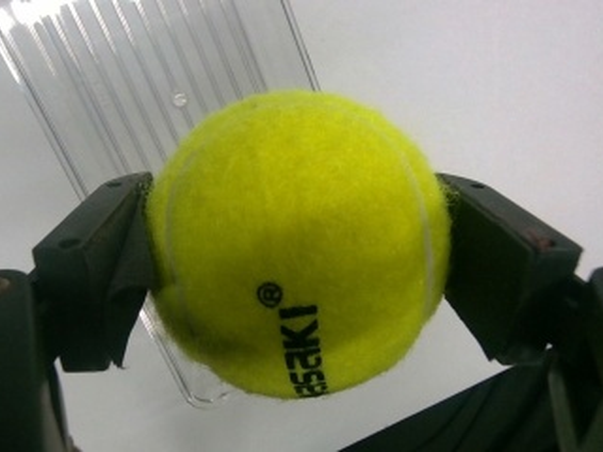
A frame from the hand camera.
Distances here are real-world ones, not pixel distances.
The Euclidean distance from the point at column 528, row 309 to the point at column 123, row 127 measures 20.3 centimeters.
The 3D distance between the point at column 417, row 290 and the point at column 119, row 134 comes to 18.8 centimeters.
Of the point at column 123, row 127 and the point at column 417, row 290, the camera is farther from the point at column 123, row 127.
